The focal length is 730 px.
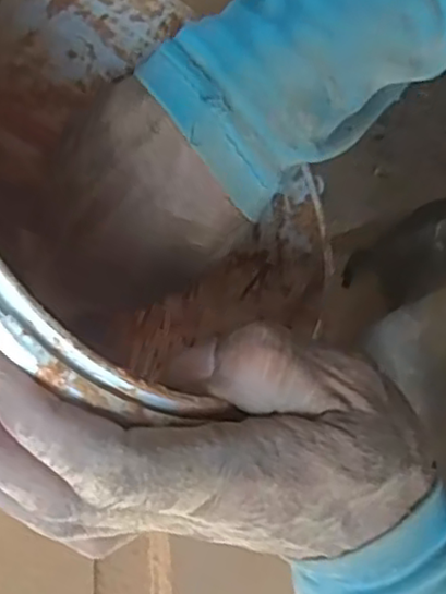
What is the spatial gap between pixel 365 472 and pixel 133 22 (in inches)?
7.93

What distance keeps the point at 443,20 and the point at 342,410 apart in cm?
13.2

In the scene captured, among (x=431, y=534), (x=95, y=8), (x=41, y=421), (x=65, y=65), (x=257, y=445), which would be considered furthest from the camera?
(x=65, y=65)

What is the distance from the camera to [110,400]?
0.654 ft

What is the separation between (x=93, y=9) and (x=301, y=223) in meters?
0.13

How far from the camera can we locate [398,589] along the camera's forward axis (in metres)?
0.26

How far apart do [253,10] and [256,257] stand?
120mm

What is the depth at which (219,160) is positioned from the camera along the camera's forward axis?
0.23 metres

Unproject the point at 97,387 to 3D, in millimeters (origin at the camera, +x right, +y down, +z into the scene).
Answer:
(-34, 24, 197)

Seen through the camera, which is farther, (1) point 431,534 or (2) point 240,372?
(1) point 431,534

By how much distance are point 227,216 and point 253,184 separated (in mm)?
15

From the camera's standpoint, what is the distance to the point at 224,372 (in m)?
0.22

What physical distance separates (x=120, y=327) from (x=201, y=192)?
175 millimetres

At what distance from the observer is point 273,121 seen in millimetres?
228

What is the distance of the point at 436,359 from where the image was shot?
413 mm

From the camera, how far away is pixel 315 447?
8.52 inches

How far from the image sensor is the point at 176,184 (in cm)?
24.3

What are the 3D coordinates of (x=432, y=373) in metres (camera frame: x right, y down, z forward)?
(0.115, 0.041, 0.418)

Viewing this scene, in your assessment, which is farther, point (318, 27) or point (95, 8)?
point (95, 8)

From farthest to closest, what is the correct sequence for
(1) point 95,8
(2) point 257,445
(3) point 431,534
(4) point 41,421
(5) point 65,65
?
(5) point 65,65 > (1) point 95,8 > (3) point 431,534 > (2) point 257,445 > (4) point 41,421

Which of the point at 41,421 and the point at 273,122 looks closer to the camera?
the point at 41,421

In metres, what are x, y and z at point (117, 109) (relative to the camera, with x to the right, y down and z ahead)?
(-0.038, -0.067, 0.253)

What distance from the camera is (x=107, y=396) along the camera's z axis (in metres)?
0.20
